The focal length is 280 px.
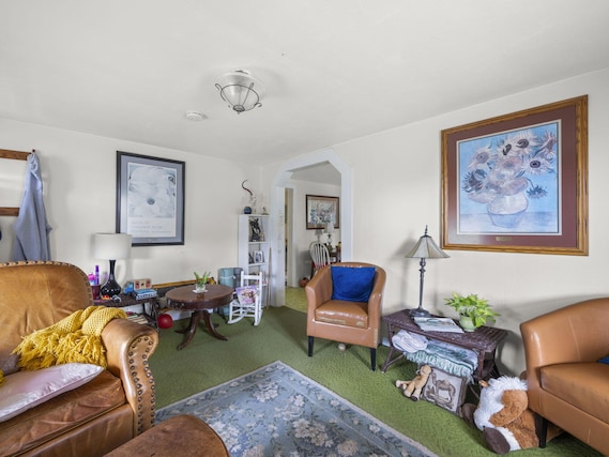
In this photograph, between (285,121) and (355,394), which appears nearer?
(355,394)

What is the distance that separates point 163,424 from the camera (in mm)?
1080

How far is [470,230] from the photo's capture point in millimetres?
2514

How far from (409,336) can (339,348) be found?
2.57ft

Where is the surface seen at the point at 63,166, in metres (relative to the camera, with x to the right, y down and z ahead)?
(-2.57, -0.66, 2.87)

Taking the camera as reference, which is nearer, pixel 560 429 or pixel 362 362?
pixel 560 429

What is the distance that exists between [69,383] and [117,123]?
244cm

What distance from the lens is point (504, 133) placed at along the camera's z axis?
7.68 feet

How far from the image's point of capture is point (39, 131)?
272 centimetres

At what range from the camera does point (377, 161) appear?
3.14 meters

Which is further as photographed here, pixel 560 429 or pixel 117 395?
pixel 560 429

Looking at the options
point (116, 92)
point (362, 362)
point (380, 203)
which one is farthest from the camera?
point (380, 203)

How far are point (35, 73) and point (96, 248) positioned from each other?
1653 millimetres

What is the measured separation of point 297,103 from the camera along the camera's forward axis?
234cm

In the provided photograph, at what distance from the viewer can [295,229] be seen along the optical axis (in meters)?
5.78

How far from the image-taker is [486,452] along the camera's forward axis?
164 cm

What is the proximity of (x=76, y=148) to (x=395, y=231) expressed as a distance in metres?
3.55

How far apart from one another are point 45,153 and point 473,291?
4.33m

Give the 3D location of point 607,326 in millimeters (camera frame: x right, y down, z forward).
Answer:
(1805, 589, 1781)

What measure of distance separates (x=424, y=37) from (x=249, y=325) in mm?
3321

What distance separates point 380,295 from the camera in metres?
2.49

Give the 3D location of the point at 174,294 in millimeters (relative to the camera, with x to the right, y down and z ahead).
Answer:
(-1366, 698, 2886)

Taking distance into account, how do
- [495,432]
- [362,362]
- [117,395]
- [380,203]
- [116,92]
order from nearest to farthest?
[117,395] < [495,432] < [116,92] < [362,362] < [380,203]
